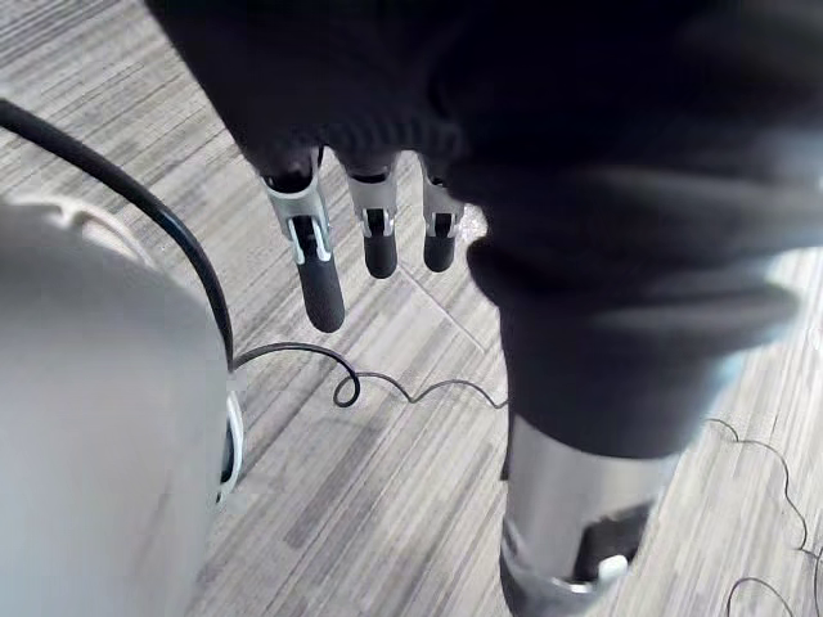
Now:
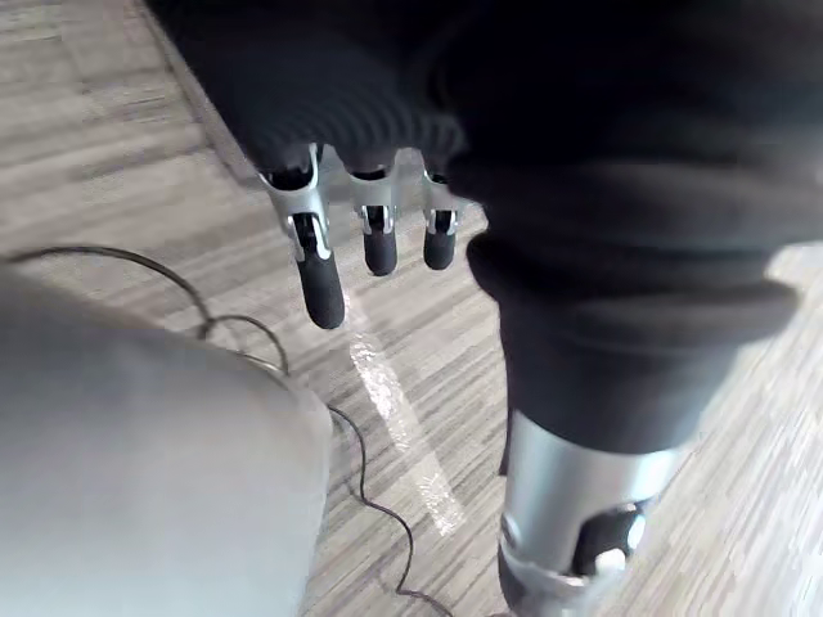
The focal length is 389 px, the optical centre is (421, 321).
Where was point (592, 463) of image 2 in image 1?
on the gripper
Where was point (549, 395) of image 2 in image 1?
on the gripper
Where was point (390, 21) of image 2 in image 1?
on the gripper
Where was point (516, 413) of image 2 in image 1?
on the gripper
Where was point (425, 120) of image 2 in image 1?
on the gripper
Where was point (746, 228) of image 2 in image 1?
on the gripper
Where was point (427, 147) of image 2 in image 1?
on the gripper
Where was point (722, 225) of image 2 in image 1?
on the gripper
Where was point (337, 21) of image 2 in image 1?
on the gripper
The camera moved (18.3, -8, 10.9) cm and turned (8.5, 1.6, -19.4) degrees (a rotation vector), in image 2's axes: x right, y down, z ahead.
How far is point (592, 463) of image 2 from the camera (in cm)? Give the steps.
Match in image 1: it moves with the camera, so can't triangulate
Estimated depth: about 5.5 cm
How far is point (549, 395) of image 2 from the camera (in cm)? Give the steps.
Match in image 1: it moves with the camera, so can't triangulate
Estimated depth: about 5.6 cm
